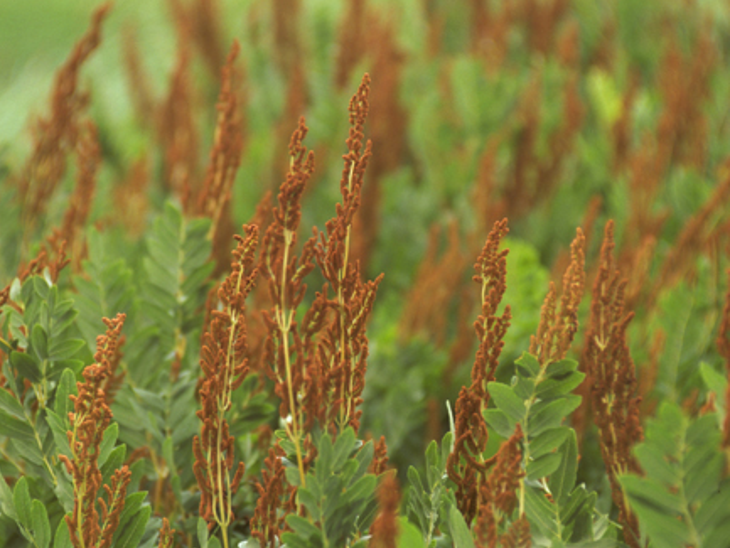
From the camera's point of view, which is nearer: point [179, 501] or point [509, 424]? point [509, 424]
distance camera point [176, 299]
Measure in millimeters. 1301 millimetres
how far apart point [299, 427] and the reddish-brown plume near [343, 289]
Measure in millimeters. 98 millimetres
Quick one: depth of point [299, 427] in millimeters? 1025 millimetres
